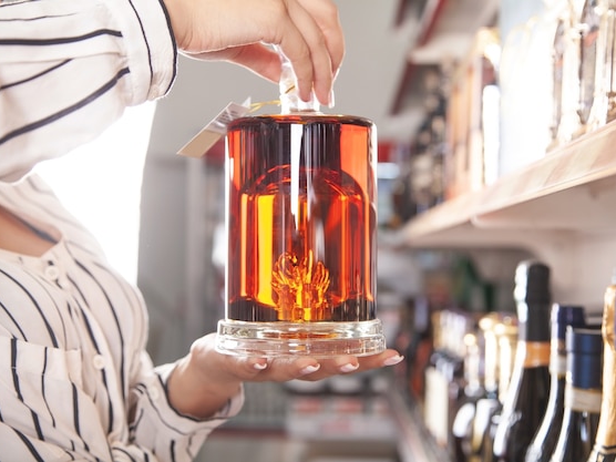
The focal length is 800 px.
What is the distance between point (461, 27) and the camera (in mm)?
1862

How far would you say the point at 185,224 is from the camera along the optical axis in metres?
4.32

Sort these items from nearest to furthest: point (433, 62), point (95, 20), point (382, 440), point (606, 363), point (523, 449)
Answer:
point (95, 20) < point (606, 363) < point (523, 449) < point (433, 62) < point (382, 440)

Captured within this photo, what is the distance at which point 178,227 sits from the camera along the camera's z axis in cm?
432

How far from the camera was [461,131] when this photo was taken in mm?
1533

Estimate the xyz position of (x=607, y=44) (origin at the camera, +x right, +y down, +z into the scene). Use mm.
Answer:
(257, -160, 690)

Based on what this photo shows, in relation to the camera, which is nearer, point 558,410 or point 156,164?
point 558,410

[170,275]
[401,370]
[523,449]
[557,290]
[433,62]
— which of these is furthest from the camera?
[170,275]

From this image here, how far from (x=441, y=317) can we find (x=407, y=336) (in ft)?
2.70

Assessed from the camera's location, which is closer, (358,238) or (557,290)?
(358,238)

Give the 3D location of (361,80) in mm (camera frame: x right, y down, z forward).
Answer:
(106, -297, 1582)

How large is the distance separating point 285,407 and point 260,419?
14 centimetres

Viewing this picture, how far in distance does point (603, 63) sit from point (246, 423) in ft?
9.66

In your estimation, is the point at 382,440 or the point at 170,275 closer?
the point at 382,440

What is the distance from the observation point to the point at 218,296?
3755 millimetres

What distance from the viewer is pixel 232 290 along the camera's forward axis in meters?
0.75

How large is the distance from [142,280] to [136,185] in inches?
79.8

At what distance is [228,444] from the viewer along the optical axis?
3719 millimetres

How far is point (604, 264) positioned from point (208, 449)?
2.69m

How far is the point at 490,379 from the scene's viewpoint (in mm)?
1197

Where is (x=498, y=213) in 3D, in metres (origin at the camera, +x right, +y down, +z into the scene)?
(0.27, -0.03, 1.14)

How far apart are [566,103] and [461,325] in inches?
34.9

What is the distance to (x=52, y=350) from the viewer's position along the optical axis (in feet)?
2.62
